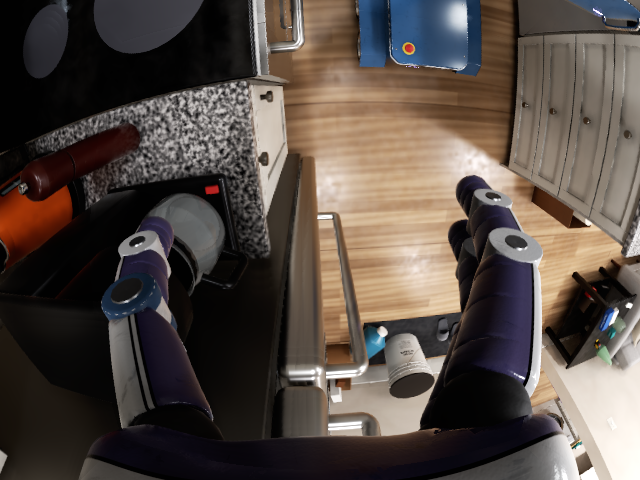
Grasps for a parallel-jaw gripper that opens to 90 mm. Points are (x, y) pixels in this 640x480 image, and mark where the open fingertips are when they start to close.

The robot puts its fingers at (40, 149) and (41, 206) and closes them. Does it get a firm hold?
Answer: Yes

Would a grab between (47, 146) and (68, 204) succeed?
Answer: No

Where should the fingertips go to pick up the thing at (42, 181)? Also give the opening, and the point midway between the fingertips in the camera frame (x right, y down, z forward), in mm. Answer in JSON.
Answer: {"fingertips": [[32, 150], [51, 205]], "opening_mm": 69, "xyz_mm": [-307, -68, 214]}

